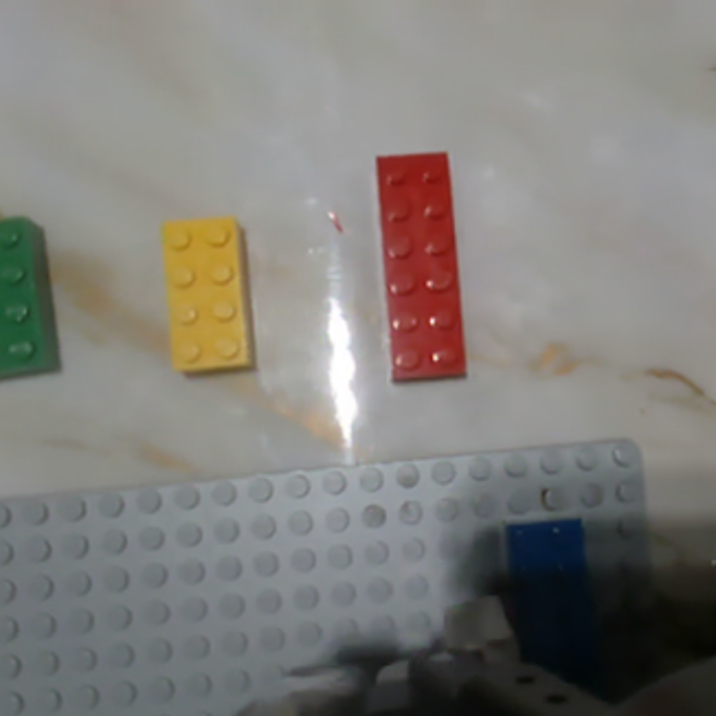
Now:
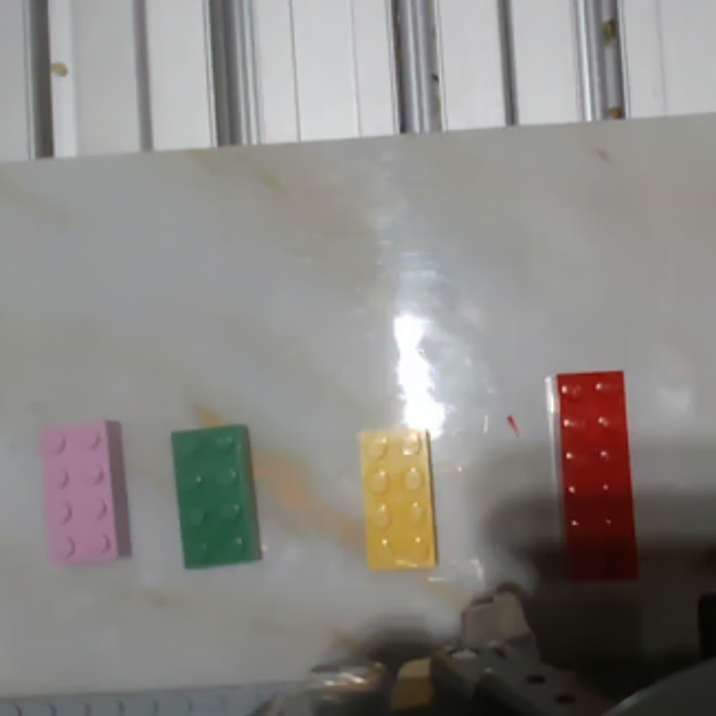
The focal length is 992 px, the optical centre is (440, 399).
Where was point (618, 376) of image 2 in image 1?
[442, 158]
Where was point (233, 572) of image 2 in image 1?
[28, 385]
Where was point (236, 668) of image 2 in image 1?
[33, 488]
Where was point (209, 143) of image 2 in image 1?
out of view
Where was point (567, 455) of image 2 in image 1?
[389, 247]
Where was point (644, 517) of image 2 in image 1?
[475, 314]
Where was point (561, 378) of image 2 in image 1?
[381, 161]
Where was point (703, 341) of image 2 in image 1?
[535, 126]
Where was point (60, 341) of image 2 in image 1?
out of view
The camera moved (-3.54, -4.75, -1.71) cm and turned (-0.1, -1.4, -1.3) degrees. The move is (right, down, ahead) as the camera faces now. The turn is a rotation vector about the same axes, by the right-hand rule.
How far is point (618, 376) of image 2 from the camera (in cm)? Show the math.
In image 1: (442, 158)
Lens distortion: small
Without the rotation = (442, 158) rotated by (0.1, 1.4, 1.3) degrees = (472, 156)
Parallax in y = 156 − 376 = -220 px
Pixels from centre = 156 − 399 = -243 px
Depth = (focal length × move down − pixels from centre × move ahead) ÷ parallax = (992 × (-4.75) − (-243) × (-1.71)) ÷ (-220) = (-4712 − 415.53) ÷ (-220) = -5127.53 ÷ (-220) = 23.3 cm
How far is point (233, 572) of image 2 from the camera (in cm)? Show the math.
In image 1: (28, 385)
Lens distortion: small
Without the rotation = (28, 385) rotated by (0.1, 1.4, 1.3) degrees = (57, 374)
Parallax in y = 374 − 572 = -198 px
Pixels from centre = 374 − 399 = -25 px
Depth = (focal length × move down − pixels from centre × move ahead) ÷ parallax = (992 × (-4.75) − (-25) × (-1.71)) ÷ (-198) = (-4712 − 42.75) ÷ (-198) = -4754.75 ÷ (-198) = 24.0 cm
